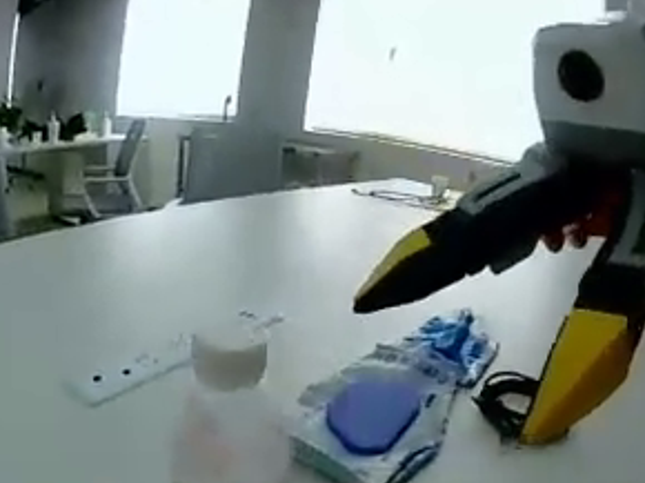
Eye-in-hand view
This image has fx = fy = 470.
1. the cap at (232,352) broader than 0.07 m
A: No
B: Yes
A
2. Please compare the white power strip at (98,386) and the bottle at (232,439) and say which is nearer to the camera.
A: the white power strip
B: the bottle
B
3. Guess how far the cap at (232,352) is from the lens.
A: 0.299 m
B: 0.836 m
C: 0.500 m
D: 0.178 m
D
